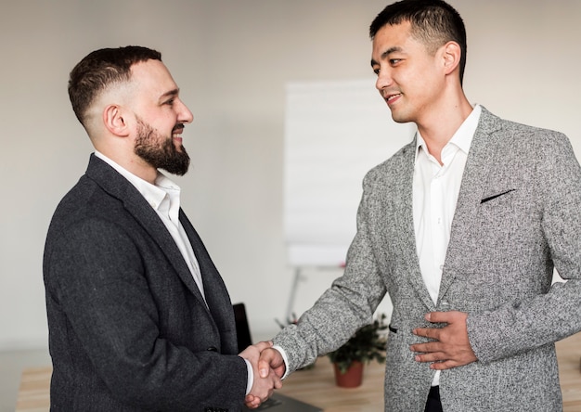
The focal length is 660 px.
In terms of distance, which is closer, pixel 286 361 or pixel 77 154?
pixel 286 361

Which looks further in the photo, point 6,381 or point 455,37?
point 6,381

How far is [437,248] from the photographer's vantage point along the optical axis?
1896 millimetres

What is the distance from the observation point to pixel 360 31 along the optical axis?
17.3 ft

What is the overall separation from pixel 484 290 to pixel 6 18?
14.2 feet

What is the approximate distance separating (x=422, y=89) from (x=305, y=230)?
8.33 feet

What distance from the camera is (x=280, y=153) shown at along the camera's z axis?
17.2ft

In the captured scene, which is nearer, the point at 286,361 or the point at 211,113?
the point at 286,361

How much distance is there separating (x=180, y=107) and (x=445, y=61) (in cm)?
81

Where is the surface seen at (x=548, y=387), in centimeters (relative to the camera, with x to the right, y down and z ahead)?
(70, 49, 180)

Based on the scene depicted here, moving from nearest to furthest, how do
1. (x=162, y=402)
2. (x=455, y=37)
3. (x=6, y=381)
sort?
(x=162, y=402) < (x=455, y=37) < (x=6, y=381)

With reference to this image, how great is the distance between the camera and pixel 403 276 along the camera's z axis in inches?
76.0

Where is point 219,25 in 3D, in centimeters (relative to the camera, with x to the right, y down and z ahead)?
(-55, -141, 514)

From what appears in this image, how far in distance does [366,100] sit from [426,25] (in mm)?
2443

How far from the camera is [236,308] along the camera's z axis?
9.41 ft

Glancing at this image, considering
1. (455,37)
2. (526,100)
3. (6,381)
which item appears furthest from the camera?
(526,100)

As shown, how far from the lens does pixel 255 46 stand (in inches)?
205

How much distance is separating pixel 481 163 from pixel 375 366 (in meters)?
1.49

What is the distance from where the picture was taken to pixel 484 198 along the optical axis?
1.81 m

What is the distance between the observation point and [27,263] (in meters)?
4.95

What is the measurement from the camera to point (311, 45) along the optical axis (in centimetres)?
524

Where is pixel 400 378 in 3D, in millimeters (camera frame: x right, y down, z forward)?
(320, 502, 1925)

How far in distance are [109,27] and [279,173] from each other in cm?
170
